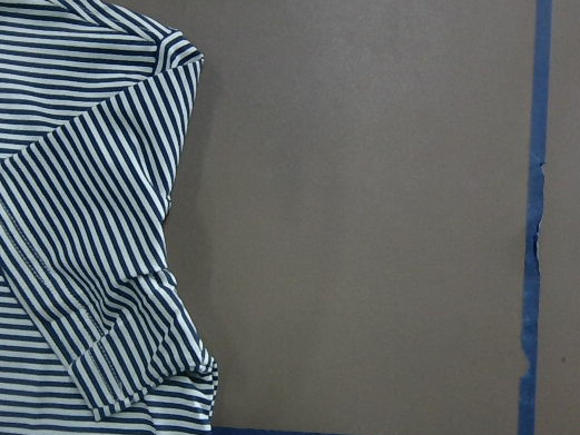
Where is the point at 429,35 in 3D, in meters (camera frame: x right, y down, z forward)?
(0.088, -0.115, 0.332)

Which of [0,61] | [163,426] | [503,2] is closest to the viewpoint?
[163,426]

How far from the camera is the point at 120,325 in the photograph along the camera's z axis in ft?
0.972

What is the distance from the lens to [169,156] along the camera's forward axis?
0.307 meters

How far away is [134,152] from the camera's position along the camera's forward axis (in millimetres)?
303

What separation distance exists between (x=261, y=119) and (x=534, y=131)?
17.2 centimetres

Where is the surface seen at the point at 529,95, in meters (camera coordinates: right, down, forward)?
(0.150, -0.077, 0.333)

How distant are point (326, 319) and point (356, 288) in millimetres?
26

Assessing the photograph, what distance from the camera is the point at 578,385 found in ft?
1.039

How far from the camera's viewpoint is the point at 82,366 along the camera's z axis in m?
0.288

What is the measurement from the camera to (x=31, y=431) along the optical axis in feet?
0.944

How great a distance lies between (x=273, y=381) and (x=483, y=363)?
0.419 feet

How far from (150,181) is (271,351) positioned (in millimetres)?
125

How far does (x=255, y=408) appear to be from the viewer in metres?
0.304

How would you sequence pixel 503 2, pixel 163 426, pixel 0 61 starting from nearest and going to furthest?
pixel 163 426
pixel 0 61
pixel 503 2

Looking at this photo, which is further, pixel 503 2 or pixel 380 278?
pixel 503 2

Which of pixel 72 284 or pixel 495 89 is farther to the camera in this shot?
pixel 495 89

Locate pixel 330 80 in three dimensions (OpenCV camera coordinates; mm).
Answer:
(25, -86, 326)

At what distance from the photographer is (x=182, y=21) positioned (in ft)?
1.067

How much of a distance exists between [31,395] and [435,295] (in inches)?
9.70

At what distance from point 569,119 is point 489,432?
20.0cm

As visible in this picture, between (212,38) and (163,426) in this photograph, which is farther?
(212,38)

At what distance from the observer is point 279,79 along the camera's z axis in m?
0.324
